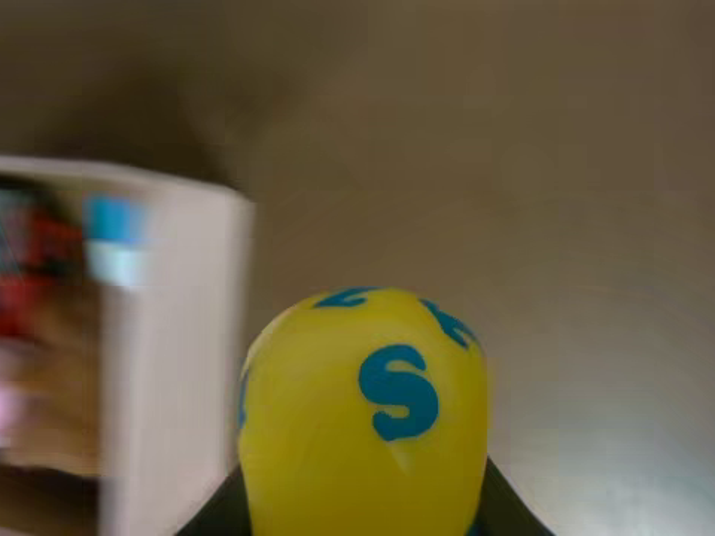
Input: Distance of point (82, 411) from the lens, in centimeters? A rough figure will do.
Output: Looks like 27 centimeters.
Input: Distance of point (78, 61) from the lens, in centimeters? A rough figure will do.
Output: Looks like 32 centimeters.
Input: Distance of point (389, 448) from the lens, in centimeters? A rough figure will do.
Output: Looks like 6 centimeters.
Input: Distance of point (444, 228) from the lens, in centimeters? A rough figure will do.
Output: Looks like 28 centimeters.
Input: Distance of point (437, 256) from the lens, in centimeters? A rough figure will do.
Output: Looks like 28 centimeters.
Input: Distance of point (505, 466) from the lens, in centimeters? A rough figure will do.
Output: Looks like 28 centimeters.
